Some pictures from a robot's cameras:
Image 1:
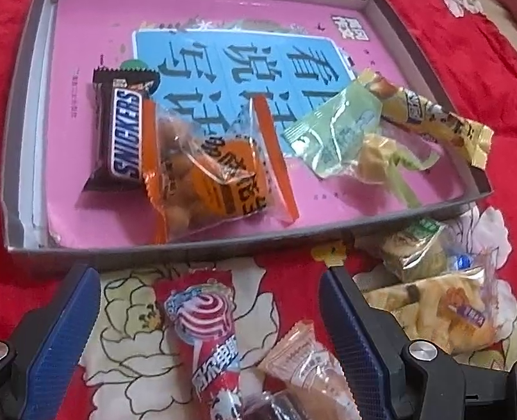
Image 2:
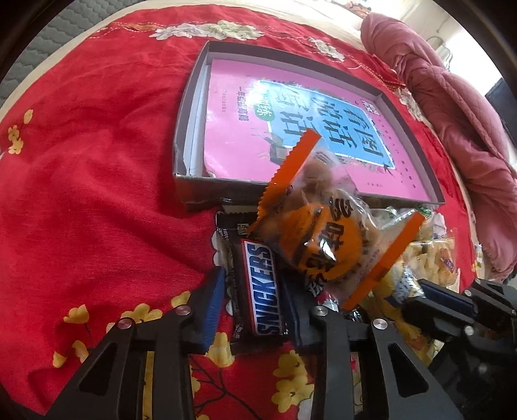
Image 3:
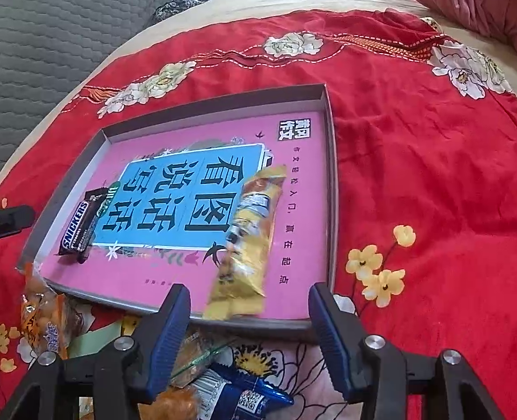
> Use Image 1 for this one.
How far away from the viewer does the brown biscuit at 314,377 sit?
around 0.184 metres
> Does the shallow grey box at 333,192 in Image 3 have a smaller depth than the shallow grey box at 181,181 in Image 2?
no
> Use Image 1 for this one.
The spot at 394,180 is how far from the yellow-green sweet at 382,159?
around 0.014 metres
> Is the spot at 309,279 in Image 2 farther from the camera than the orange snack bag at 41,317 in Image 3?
no
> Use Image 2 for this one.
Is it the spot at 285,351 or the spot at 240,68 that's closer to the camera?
the spot at 285,351
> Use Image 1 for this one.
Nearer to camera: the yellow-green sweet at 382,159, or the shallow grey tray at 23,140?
the shallow grey tray
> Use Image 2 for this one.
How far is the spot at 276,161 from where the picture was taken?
around 0.151 metres
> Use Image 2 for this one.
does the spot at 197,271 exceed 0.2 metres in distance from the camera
no
